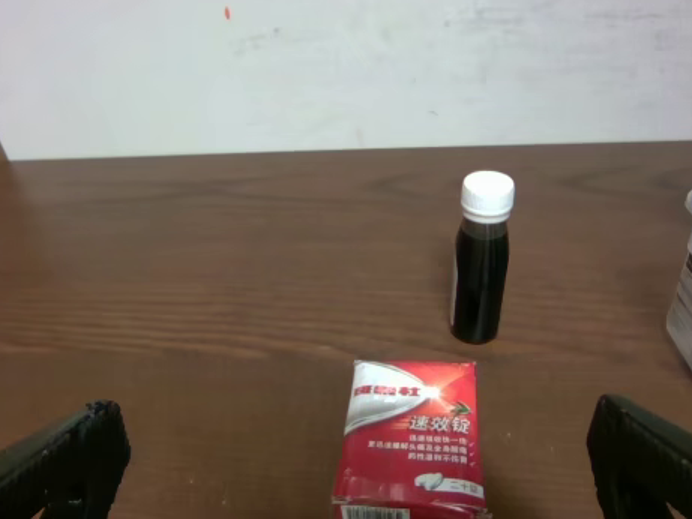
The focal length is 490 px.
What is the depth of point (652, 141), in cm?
56.1
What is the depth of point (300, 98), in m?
0.566
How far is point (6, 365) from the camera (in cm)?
34.1
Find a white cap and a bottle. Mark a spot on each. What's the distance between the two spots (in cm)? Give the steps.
White cap: at (487, 186), depth ≈ 27.4 cm
Bottle: at (481, 269), depth ≈ 29.8 cm
Difference in the image plane ≈ 4.7 cm
Depth difference = 29.8 − 27.4 = 2.4 cm
Total distance = √(difference in the image plane² + depth difference²) = √(4.7² + 2.4²) = 5.3 cm
